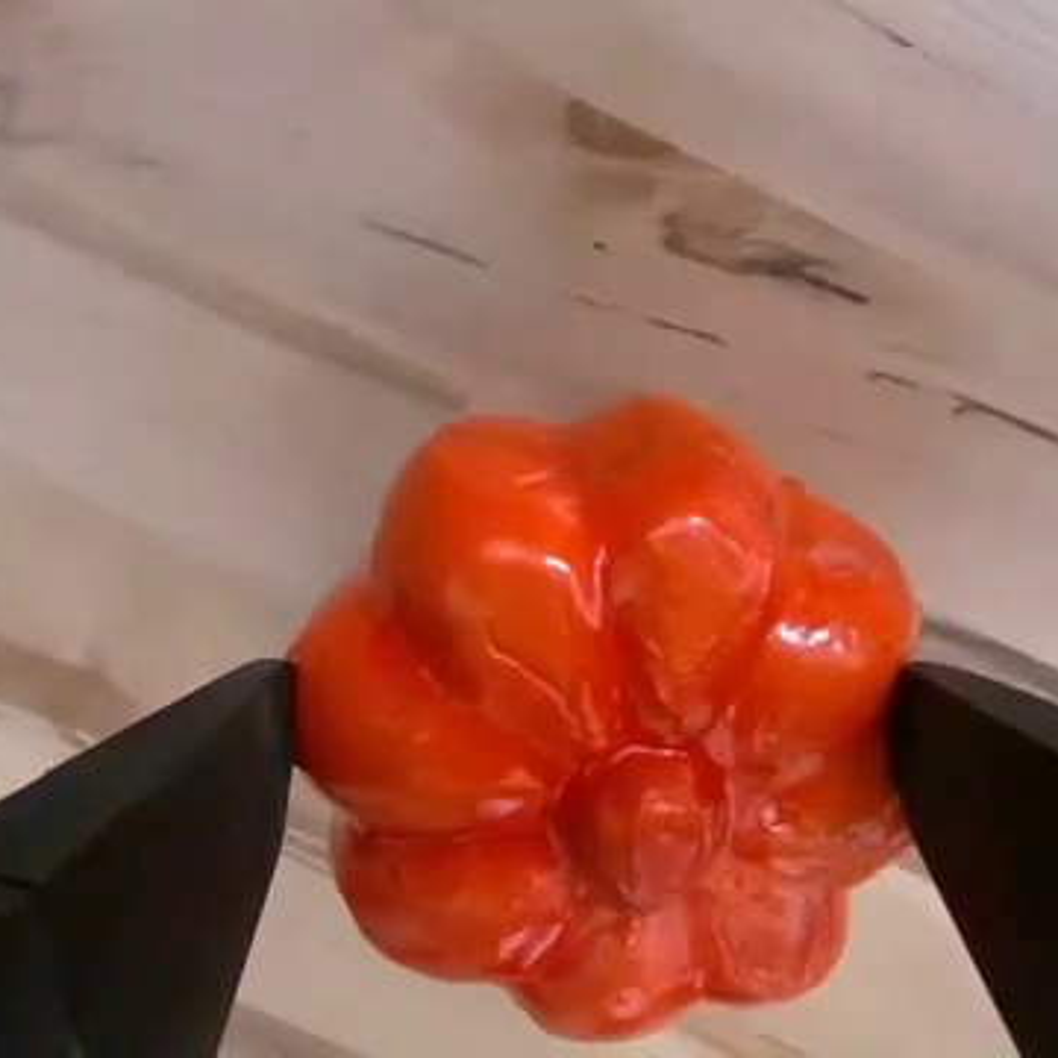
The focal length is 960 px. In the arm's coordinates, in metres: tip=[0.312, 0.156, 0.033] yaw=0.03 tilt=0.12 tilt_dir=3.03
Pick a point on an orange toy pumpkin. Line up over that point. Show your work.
Orange toy pumpkin: at (601, 709)
Spot straight below the gripper: (606, 696)
Gap right in the picture ~ 0.000 m
Gap up in the picture ~ 0.004 m
Picture right, in the arm's axes = (cos(yaw), sin(yaw)) = (cos(0.03), sin(0.03)) = (1.000, 0.030)
Picture up, in the arm's axes = (-sin(yaw), cos(yaw)) = (-0.030, 1.000)
Move = gap right * picture right + gap up * picture up = 0.000 * (1.000, 0.030) + 0.004 * (-0.030, 1.000) = (0.000, 0.004) m
Goal = tip + move = (0.312, 0.156) + (0.000, 0.004) = (0.312, 0.160) m
Length of the move = sqrt(0.000**2 + 0.004**2) = 0.004 m
Already lined up (within 0.02 m)? 0.004 < 0.02, so yes
